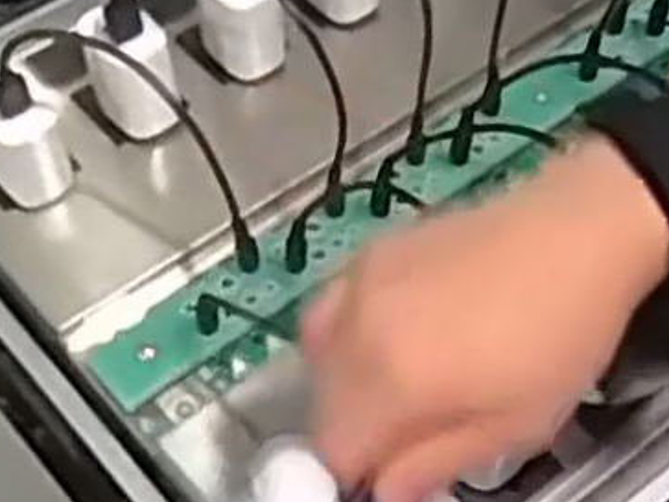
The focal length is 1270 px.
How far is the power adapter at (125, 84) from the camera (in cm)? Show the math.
Endpoints: (103, 6), (138, 142)
Real span ≈ 6.3 cm
Span in the image = sqrt((138 - 103)^2 + (142 - 6)^2) = 140 px
Distance = focal length * real span / span in the image = 1270 * 6.3 / 140 = 57.1 cm
